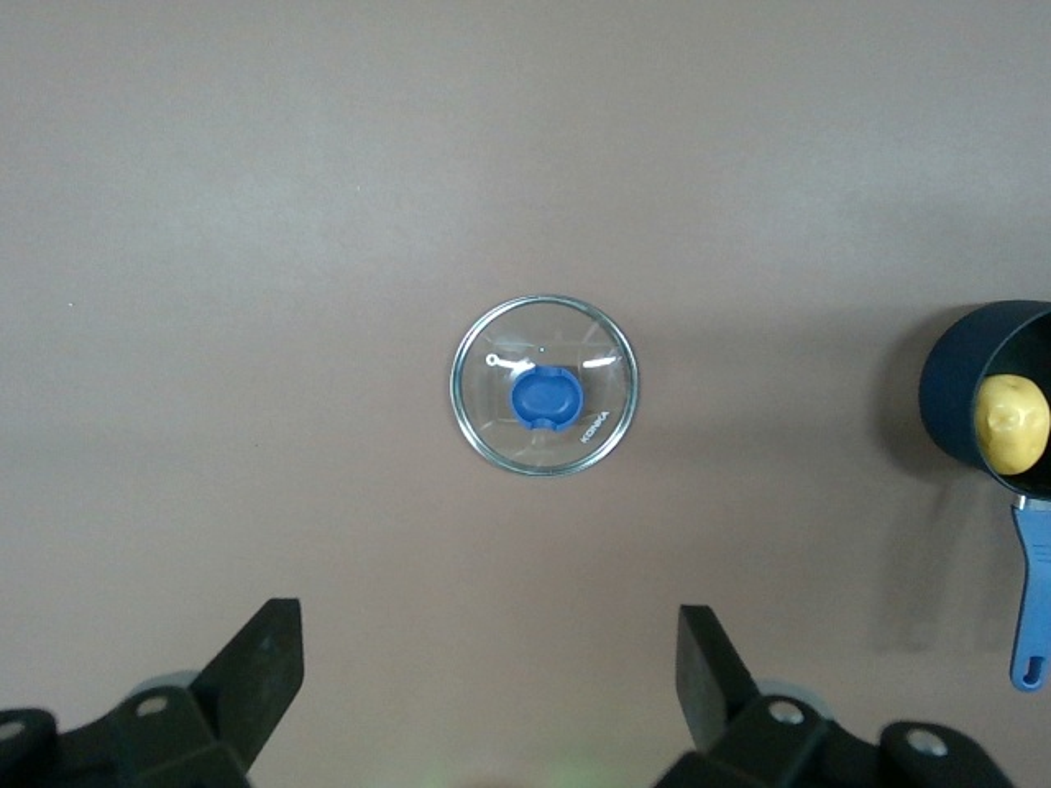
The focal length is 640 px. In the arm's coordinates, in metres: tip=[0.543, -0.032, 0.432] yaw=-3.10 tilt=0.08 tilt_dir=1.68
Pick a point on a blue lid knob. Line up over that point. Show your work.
Blue lid knob: pixel (546, 393)
Where the gripper would land: (515, 401)
Gap right in the image ≈ 0.025 m
Gap up in the image ≈ 0.007 m
Image right, in the arm's axes = (cos(yaw), sin(yaw)) = (cos(-3.10), sin(-3.10)) = (-0.999, -0.042)
Image up, in the arm's axes = (-sin(yaw), cos(yaw)) = (0.042, -0.999)
Move = gap right · image right + gap up · image up = 0.025 · (-0.999, -0.042) + 0.007 · (0.042, -0.999) = (-0.025, -0.008) m
Goal = tip + move = (0.543, -0.032) + (-0.025, -0.008) = (0.518, -0.040) m
Length of the move = √((-0.025)² + (-0.008)²) = 0.026 m
Already lined up (within 0.02 m)? 0.026 ≥ 0.02, so no
